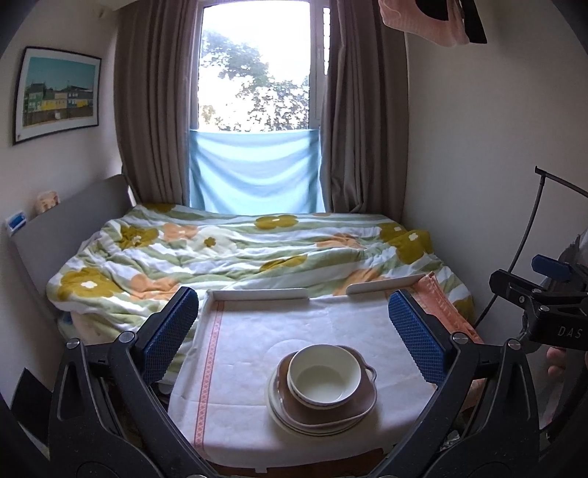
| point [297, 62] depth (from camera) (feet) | 5 |
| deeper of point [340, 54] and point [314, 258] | point [340, 54] |
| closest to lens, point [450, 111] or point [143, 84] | point [450, 111] |
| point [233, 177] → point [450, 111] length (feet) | 5 |
